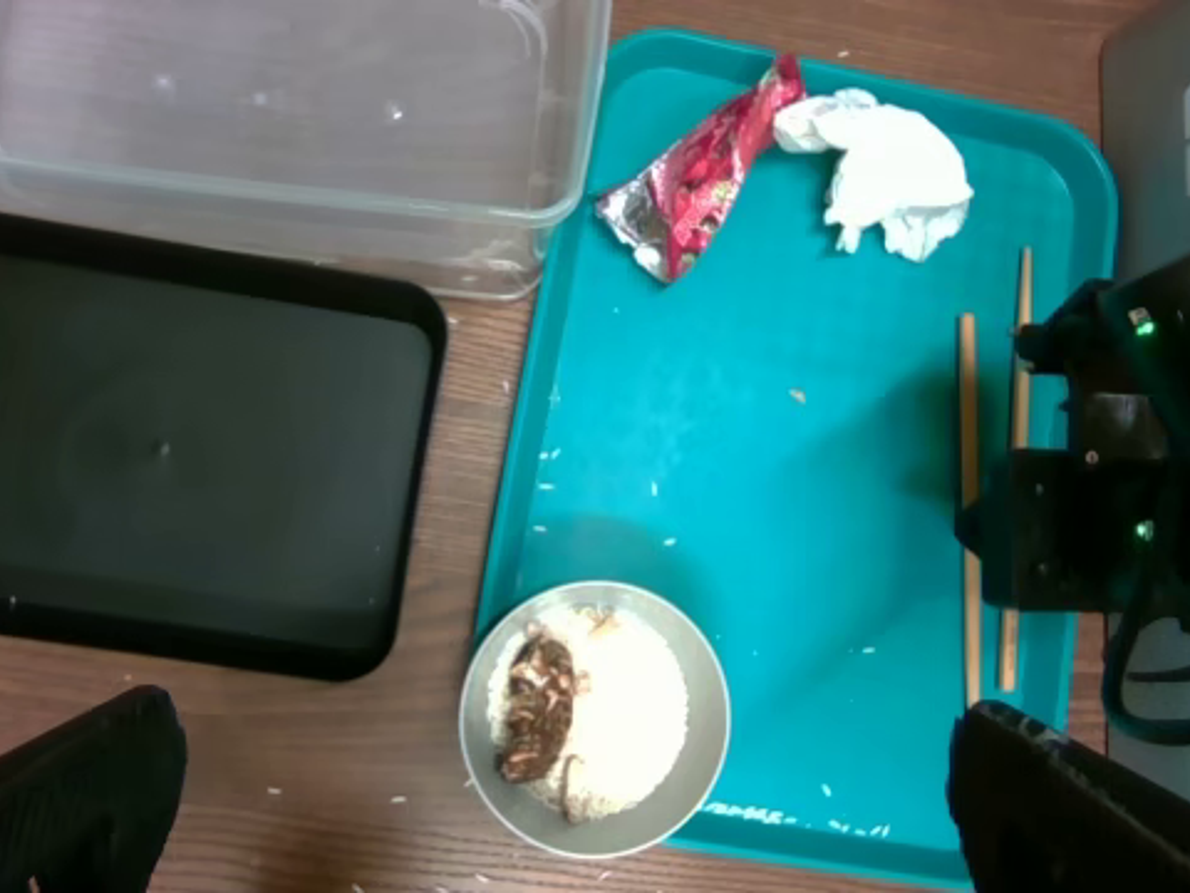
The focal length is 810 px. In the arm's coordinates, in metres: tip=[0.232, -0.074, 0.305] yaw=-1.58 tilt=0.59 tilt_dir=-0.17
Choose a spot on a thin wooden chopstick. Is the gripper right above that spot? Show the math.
Thin wooden chopstick: at (968, 321)
Spot straight below the gripper: (499, 595)
Offset right in the image ≈ 0.253 m
Offset up in the image ≈ 0.148 m
Image right, in the arm's axes = (cos(yaw), sin(yaw)) = (cos(-1.58), sin(-1.58)) = (-0.009, -1.000)
Image up, in the arm's axes = (-sin(yaw), cos(yaw)) = (1.000, -0.009)
Move = offset right × image right + offset up × image up = 0.253 × (-0.009, -1.000) + 0.148 × (1.000, -0.009) = (0.146, -0.254) m
Target = tip + move = (0.232, -0.074) + (0.146, -0.254) = (0.378, -0.328) m
Distance to move = √(0.146² + (-0.254)²) = 0.293 m
Lined up (within 0.02 m)? 0.293 ≥ 0.02, so no
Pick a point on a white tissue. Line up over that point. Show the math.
White tissue: at (901, 187)
Spot straight below the gripper: (499, 595)
Offset right in the image ≈ 0.198 m
Offset up in the image ≈ 0.207 m
Image right, in the arm's axes = (cos(yaw), sin(yaw)) = (cos(-1.58), sin(-1.58)) = (-0.009, -1.000)
Image up, in the arm's axes = (-sin(yaw), cos(yaw)) = (1.000, -0.009)
Move = offset right × image right + offset up × image up = 0.198 × (-0.009, -1.000) + 0.207 × (1.000, -0.009) = (0.205, -0.200) m
Target = tip + move = (0.232, -0.074) + (0.205, -0.200) = (0.437, -0.274) m
Distance to move = √(0.205² + (-0.200)²) = 0.286 m
Lined up already (within 0.02 m)? 0.286 ≥ 0.02, so no
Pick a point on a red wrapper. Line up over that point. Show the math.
Red wrapper: at (663, 212)
Spot straight below the gripper: (499, 595)
Offset right in the image ≈ 0.077 m
Offset up in the image ≈ 0.192 m
Image right, in the arm's axes = (cos(yaw), sin(yaw)) = (cos(-1.58), sin(-1.58)) = (-0.009, -1.000)
Image up, in the arm's axes = (-sin(yaw), cos(yaw)) = (1.000, -0.009)
Move = offset right × image right + offset up × image up = 0.077 × (-0.009, -1.000) + 0.192 × (1.000, -0.009) = (0.191, -0.079) m
Target = tip + move = (0.232, -0.074) + (0.191, -0.079) = (0.423, -0.153) m
Distance to move = √(0.191² + (-0.079)²) = 0.207 m
Lined up already (within 0.02 m)? 0.207 ≥ 0.02, so no
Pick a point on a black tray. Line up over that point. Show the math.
Black tray: at (107, 460)
Spot straight below the gripper: (499, 595)
Offset right in the image ≈ -0.192 m
Offset up in the image ≈ 0.063 m
Image right, in the arm's axes = (cos(yaw), sin(yaw)) = (cos(-1.58), sin(-1.58)) = (-0.009, -1.000)
Image up, in the arm's axes = (-sin(yaw), cos(yaw)) = (1.000, -0.009)
Move = offset right × image right + offset up × image up = -0.192 × (-0.009, -1.000) + 0.063 × (1.000, -0.009) = (0.065, 0.191) m
Target = tip + move = (0.232, -0.074) + (0.065, 0.191) = (0.297, 0.117) m
Distance to move = √(0.065² + 0.191²) = 0.202 m
Lined up already (within 0.02 m)? 0.202 ≥ 0.02, so no
